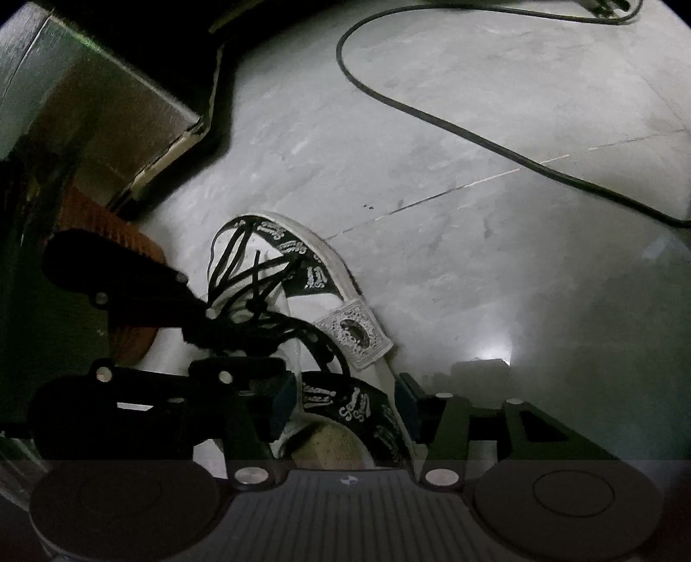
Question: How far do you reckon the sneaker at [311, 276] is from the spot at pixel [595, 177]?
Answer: 26.3 cm

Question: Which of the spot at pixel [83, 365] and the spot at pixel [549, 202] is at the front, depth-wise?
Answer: the spot at pixel [83, 365]

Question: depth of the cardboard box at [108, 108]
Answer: 24.3 cm

